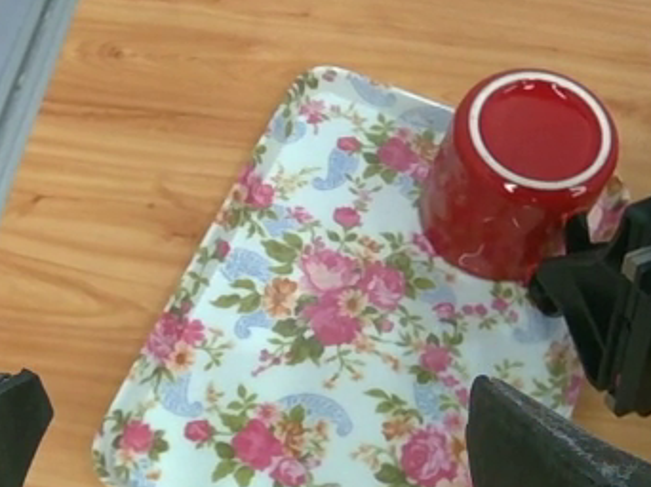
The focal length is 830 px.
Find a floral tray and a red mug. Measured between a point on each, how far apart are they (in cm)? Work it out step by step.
Floral tray: pixel (280, 438), depth ~ 42.0 cm
Red mug: pixel (526, 162), depth ~ 40.5 cm
Offset in the image plane ~ 18.3 cm
Depth offset = 42.0 - 40.5 = 1.5 cm
Total distance = sqrt(offset in the image plane**2 + depth offset**2) = sqrt(18.3**2 + 1.5**2) = 18.4 cm
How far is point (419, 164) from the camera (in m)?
0.50
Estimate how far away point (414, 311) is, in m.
0.46
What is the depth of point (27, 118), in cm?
52.9
